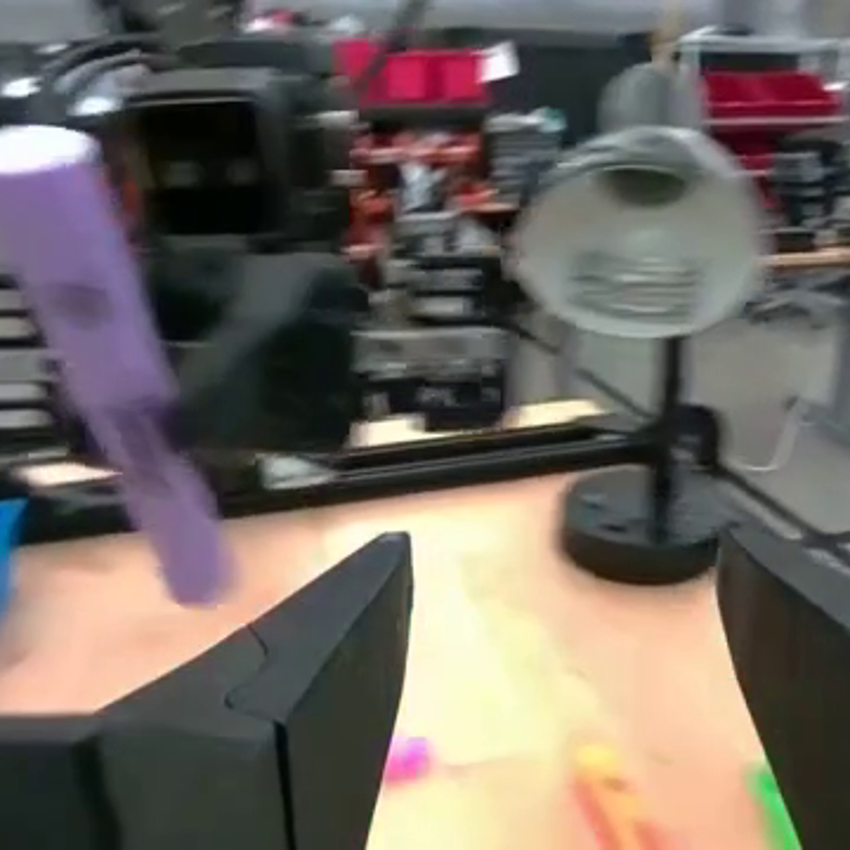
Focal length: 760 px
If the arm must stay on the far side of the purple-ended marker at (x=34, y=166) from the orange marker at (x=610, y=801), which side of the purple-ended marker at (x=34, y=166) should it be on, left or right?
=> Left.
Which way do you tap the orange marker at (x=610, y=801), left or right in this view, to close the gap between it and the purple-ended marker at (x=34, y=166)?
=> Left.
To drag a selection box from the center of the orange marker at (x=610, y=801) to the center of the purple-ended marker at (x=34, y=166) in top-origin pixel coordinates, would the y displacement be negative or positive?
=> Negative.
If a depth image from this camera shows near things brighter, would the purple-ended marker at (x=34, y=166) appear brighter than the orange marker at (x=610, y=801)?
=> Yes.
